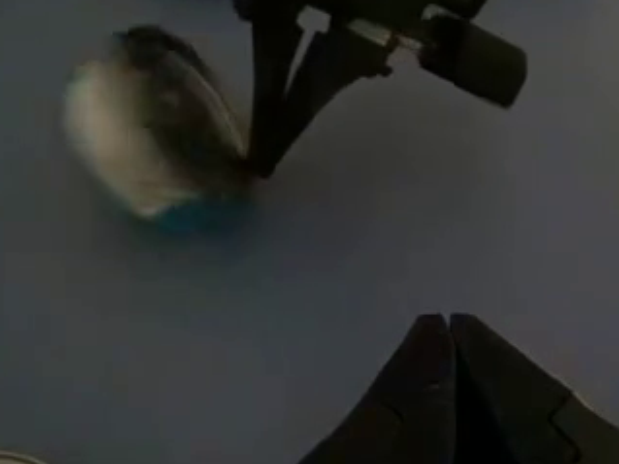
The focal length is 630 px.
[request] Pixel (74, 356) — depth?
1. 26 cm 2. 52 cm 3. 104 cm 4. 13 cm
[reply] 1
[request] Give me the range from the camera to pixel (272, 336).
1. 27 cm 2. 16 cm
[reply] 1
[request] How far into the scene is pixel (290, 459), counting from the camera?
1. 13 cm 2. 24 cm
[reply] 2
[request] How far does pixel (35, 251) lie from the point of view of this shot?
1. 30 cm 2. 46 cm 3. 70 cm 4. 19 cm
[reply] 1
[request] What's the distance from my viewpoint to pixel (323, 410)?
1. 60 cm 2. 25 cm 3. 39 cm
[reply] 2
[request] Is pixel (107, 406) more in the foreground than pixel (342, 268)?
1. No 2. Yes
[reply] 2
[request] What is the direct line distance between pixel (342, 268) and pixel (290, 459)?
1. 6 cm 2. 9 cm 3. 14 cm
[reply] 2
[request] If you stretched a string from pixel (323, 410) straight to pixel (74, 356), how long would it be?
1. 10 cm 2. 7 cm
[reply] 1
